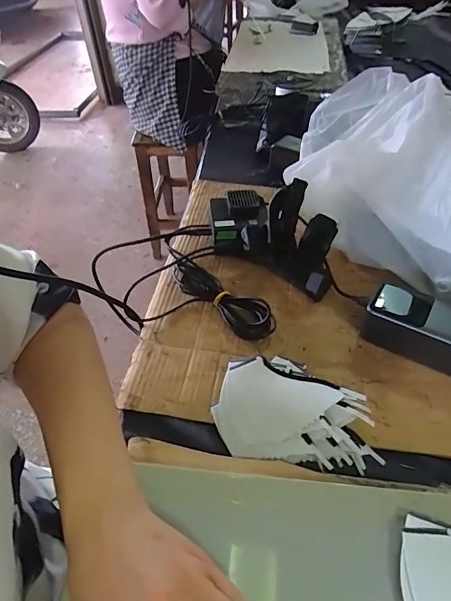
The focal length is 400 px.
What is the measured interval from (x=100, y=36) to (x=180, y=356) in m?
2.660

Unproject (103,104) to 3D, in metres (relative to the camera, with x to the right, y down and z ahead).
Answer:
(-0.790, -1.271, 2.589)

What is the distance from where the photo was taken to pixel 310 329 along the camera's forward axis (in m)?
0.459

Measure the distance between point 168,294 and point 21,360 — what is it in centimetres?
21.1

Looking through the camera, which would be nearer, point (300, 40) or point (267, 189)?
point (267, 189)

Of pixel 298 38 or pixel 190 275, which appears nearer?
pixel 190 275

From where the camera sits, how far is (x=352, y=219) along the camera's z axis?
0.479 m

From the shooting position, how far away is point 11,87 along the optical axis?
216.8 centimetres

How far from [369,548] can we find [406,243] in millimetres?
318

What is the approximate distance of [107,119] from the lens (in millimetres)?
2501

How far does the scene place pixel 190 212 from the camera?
61.6cm

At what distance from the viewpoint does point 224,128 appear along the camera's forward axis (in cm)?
78.6

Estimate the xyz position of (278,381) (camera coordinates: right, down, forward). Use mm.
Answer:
(47, 72, 356)

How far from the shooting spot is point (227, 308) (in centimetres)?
46.4

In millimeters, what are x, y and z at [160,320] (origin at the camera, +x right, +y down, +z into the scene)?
(-76, 23, 465)

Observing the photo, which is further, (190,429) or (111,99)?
(111,99)

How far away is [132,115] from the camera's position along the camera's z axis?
1.262 metres

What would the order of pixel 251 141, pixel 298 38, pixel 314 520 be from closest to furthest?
1. pixel 314 520
2. pixel 251 141
3. pixel 298 38

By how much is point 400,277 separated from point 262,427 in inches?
10.40

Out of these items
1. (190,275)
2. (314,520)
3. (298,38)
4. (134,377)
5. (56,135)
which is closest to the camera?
(314,520)

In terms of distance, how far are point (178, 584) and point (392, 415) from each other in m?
0.253

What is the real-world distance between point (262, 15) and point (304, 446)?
1.459 m

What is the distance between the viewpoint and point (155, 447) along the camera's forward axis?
0.342 metres
